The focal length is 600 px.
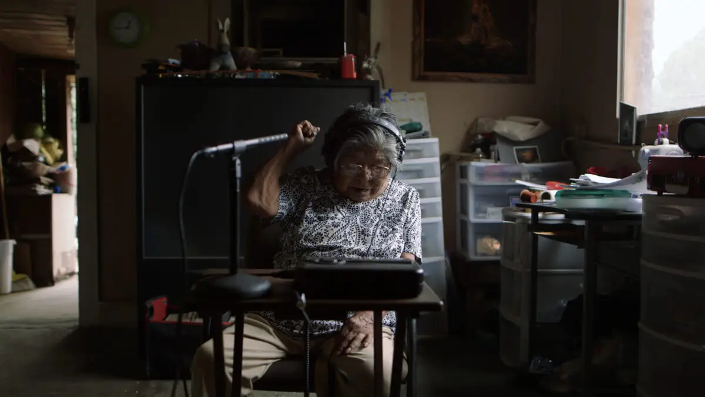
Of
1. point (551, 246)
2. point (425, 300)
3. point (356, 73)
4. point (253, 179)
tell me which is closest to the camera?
point (425, 300)

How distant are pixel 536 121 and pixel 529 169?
0.36 metres

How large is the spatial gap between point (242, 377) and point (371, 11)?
2.55 meters

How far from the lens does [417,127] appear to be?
3.39 m

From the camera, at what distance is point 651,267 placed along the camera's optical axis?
1.86 metres

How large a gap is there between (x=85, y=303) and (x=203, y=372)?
96.0 inches

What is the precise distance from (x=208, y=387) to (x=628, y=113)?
7.64 feet

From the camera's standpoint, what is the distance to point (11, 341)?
3334 millimetres

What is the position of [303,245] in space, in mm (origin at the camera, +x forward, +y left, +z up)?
(1765, 144, -138)

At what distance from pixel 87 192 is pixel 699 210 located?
3180 millimetres

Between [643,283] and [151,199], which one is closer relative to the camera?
[643,283]

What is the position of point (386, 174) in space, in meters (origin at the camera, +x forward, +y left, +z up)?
(1.77, -0.10, 0.07)

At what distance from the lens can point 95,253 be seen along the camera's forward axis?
3.58 metres

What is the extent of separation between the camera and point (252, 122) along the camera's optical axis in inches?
119

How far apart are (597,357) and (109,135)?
2.89 metres

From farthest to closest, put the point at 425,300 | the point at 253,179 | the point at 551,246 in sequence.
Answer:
the point at 551,246, the point at 253,179, the point at 425,300

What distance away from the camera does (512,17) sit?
11.9 feet

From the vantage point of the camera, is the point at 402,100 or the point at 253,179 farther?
the point at 402,100

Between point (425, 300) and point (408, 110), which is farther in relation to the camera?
point (408, 110)

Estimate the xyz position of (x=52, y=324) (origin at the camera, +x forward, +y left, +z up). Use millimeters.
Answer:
(3721, 1862, -781)

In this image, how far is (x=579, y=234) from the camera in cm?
232

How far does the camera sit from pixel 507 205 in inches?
134

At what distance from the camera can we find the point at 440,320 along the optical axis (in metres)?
3.35
